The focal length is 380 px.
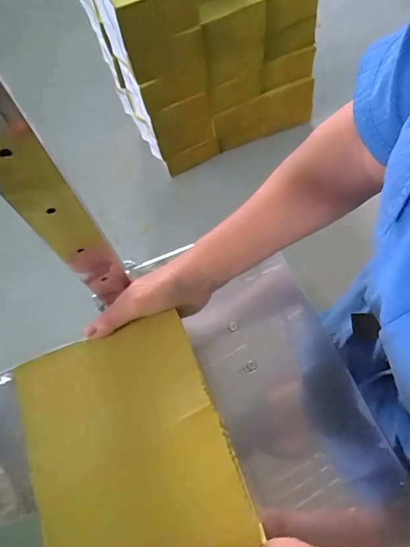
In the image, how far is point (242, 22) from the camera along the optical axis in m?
1.14

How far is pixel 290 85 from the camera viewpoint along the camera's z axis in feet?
4.53

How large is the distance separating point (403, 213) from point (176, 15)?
111.5 cm

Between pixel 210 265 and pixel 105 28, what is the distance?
960mm

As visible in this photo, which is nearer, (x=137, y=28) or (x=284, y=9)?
(x=137, y=28)

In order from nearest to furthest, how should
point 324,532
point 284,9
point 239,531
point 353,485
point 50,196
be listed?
point 50,196, point 239,531, point 324,532, point 353,485, point 284,9

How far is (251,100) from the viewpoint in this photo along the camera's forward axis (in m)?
1.38

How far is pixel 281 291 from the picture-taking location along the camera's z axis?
2.102ft

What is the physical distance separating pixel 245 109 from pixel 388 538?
133.3 centimetres

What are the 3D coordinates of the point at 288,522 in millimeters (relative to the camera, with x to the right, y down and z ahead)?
(107, 312, 486)

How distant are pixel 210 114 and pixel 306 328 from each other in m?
0.97

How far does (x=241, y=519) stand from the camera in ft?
1.06

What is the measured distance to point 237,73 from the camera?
126.9 centimetres

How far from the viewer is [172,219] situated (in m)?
1.48

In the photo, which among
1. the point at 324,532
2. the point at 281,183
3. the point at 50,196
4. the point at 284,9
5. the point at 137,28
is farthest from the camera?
the point at 284,9

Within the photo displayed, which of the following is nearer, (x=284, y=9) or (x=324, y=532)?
(x=324, y=532)

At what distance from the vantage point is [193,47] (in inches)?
43.24

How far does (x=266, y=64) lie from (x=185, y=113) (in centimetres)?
33.2

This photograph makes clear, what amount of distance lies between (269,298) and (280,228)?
27.5 centimetres

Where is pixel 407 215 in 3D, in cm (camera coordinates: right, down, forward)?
(13.4, -3.9, 23.7)

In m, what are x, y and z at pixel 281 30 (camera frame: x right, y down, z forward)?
(0.252, -0.804, 1.205)

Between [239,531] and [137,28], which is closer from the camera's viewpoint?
[239,531]

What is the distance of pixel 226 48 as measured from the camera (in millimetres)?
1174
